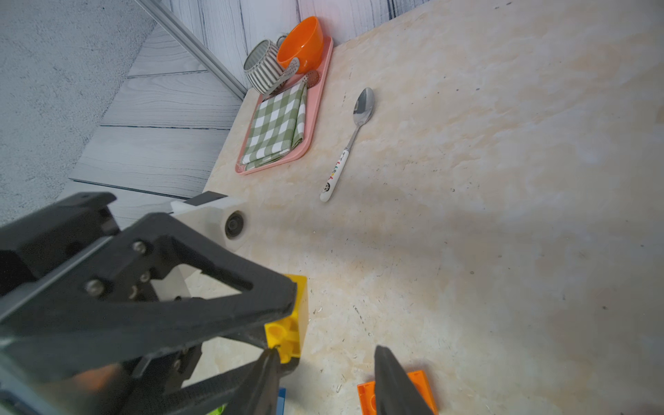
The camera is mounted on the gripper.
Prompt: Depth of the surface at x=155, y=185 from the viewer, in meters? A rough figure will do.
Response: 0.60 m.

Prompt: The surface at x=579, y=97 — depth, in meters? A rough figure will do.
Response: 0.22 m.

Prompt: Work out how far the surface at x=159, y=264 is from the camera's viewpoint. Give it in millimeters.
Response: 96 mm.

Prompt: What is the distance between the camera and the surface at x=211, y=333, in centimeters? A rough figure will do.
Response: 8 cm.

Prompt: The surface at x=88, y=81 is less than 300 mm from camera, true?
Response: Nope.

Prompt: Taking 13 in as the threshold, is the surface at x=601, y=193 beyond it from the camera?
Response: Nope.

